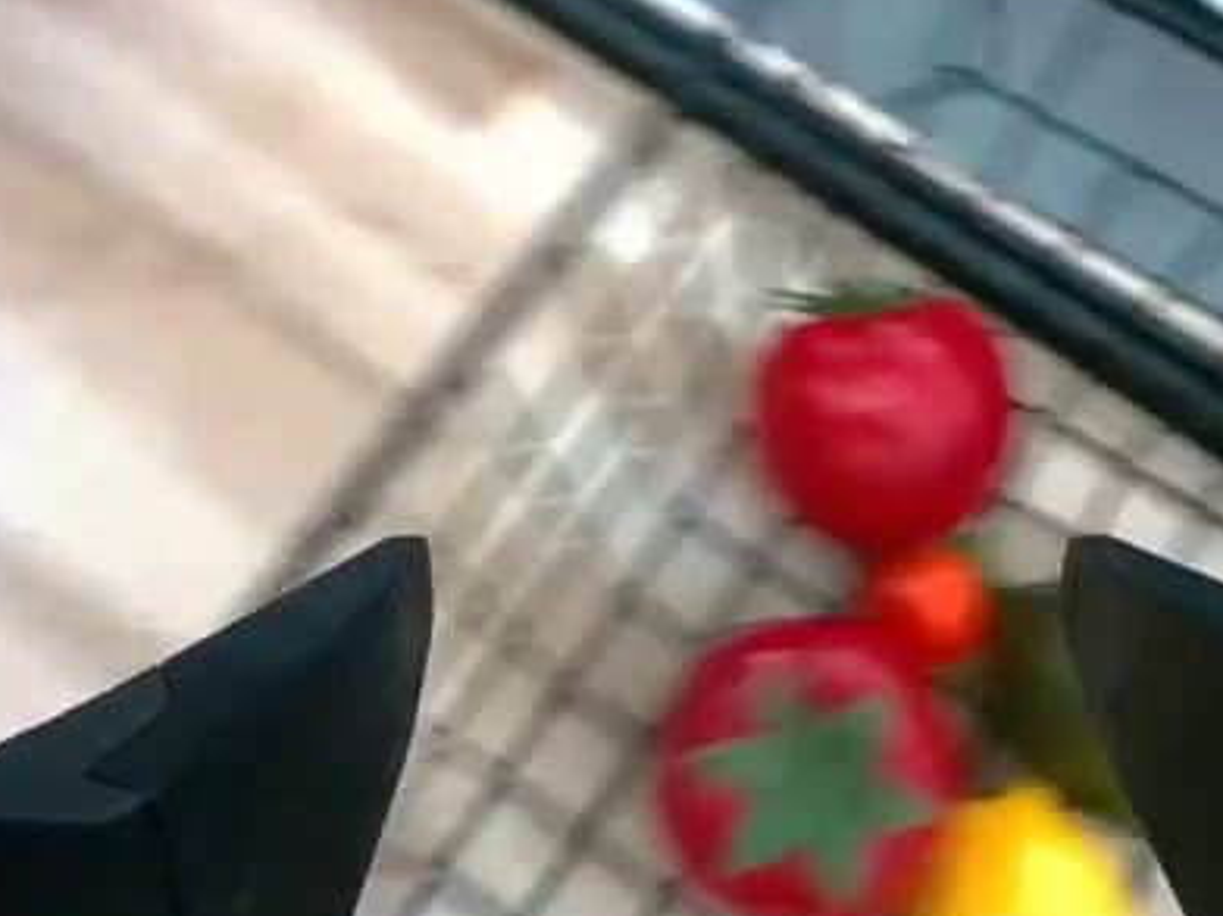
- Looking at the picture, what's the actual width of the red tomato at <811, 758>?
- 6.0 centimetres
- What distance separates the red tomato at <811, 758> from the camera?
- 20.3 centimetres
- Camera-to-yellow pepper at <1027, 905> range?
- 21.2 centimetres
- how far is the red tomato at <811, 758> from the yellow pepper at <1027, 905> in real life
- 5.9 centimetres
